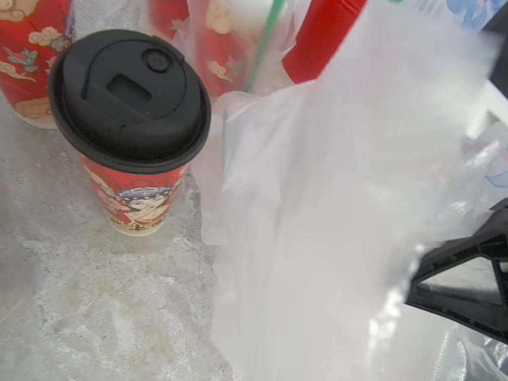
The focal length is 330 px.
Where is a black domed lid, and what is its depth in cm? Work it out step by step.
Position in the image: (130, 101)
Endpoints: (118, 170), (140, 33)
Size in the image = √((140 - 118)² + (170 - 33)²) = 139 px
Physical size ≈ 8.2 cm
Depth = focal length × physical size / size in the image = 330 × 8.2 / 139 = 19.5 cm
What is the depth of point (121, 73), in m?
0.19
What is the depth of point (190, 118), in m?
0.20
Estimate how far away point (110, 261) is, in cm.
31.6
